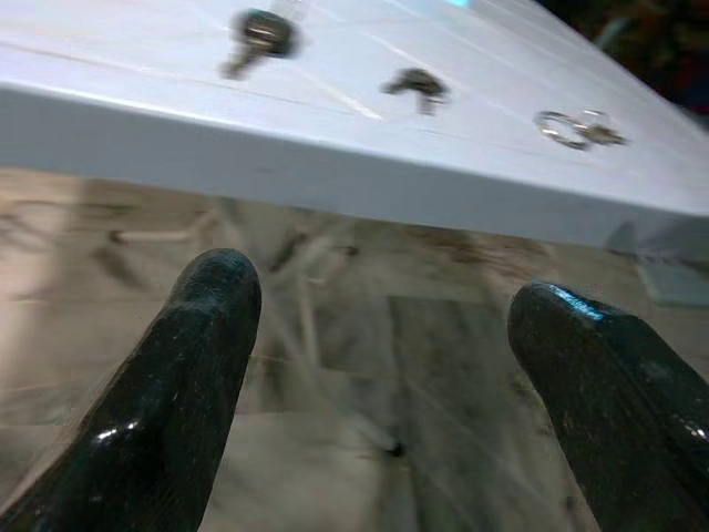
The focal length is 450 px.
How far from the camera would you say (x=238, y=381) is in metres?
0.089

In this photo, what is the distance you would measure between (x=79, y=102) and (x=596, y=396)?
22.4 centimetres

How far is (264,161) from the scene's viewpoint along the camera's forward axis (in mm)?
232

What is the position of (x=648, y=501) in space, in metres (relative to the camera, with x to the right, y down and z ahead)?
(0.040, 0.032, 0.062)

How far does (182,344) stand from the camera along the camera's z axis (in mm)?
65

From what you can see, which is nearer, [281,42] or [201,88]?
[201,88]

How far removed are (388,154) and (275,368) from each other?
780 mm

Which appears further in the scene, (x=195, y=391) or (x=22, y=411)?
(x=22, y=411)

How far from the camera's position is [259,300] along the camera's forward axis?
104 millimetres

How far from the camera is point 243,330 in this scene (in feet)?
0.290

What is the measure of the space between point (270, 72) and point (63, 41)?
0.104 m

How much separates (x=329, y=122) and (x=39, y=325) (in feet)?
2.920

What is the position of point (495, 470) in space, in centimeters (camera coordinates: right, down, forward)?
(29.2, 43.1, 95.2)

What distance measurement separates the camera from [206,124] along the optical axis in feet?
0.707

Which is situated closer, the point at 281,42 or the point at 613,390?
the point at 613,390

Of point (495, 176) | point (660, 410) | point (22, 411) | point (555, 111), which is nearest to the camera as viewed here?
point (660, 410)

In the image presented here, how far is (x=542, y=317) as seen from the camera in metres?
0.092

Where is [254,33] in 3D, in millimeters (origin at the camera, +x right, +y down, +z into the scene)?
(-65, -145, 279)

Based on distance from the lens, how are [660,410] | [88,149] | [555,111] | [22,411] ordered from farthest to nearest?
[22,411] → [555,111] → [88,149] → [660,410]

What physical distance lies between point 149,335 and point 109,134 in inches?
7.03

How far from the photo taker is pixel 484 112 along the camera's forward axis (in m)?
0.322

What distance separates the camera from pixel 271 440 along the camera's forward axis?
858 mm

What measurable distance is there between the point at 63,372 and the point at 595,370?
3.215 feet
